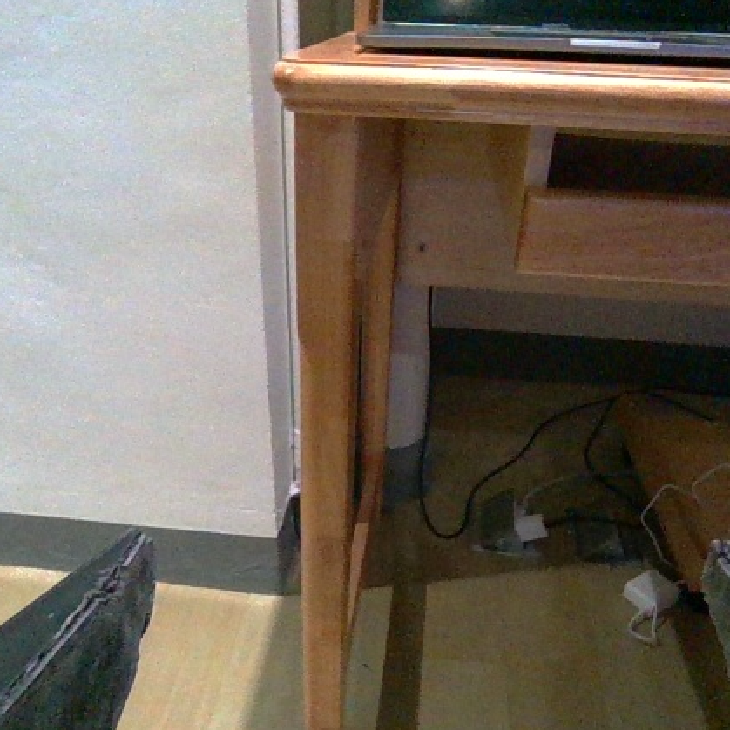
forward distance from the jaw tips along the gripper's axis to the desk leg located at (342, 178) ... 34.3 cm
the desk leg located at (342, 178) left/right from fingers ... left by 2.2 cm
